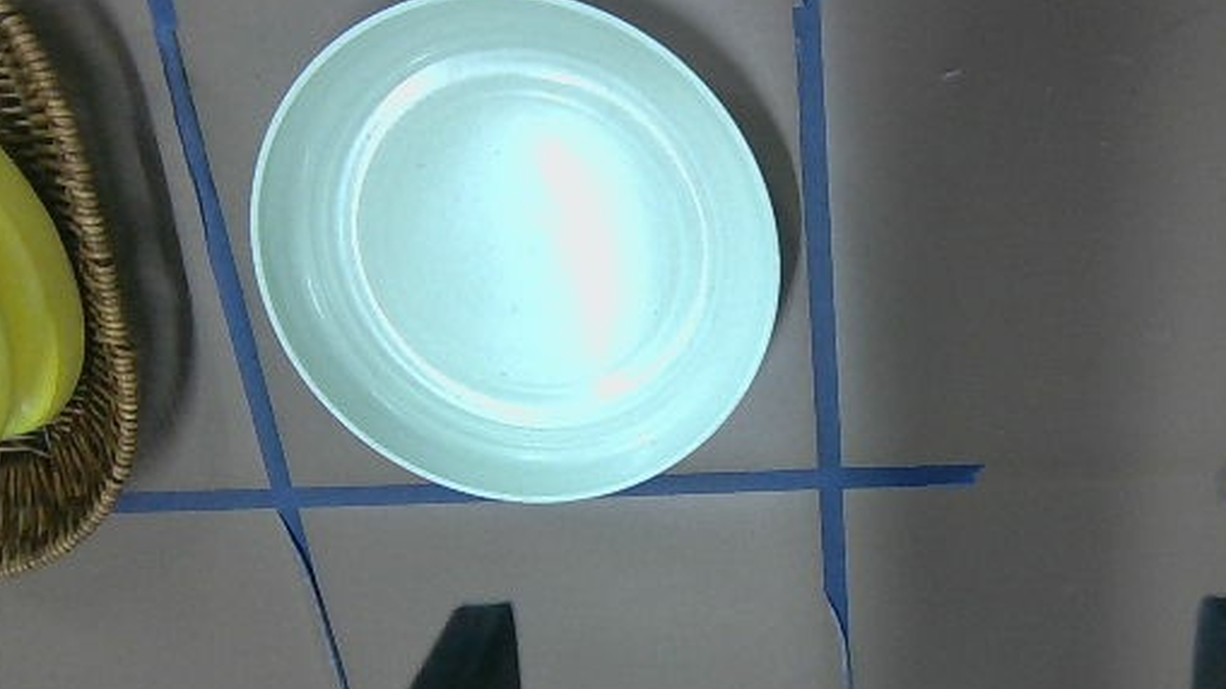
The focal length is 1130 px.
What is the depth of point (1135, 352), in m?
0.441
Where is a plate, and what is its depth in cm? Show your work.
Pixel: (516, 249)
Edges: (322, 53), (707, 437)
Apparent size = √((707 − 322)² + (437 − 53)²) = 544 px
Physical size ≈ 19.5 cm
Depth = focal length × physical size ÷ apparent size = 1130 × 19.5 ÷ 544 = 40.5 cm
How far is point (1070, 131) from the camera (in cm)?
41.1
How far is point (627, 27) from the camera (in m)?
0.381
